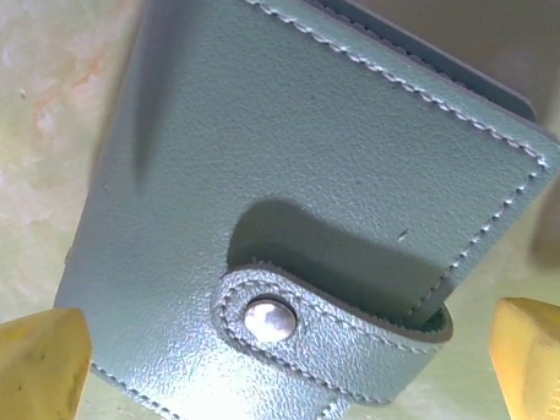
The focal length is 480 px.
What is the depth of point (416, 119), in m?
0.07
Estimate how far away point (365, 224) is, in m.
0.08
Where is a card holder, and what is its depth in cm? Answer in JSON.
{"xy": [308, 173], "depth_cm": 7.6}
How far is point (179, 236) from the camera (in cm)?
8.7
